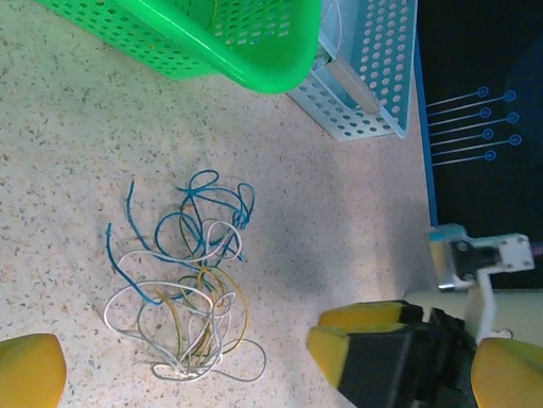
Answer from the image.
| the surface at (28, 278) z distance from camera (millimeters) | 223 |
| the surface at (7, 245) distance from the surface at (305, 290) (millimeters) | 273 |
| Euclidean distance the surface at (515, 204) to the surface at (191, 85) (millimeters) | 583 |
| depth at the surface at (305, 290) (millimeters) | 415 |
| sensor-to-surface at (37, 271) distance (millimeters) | 227 |
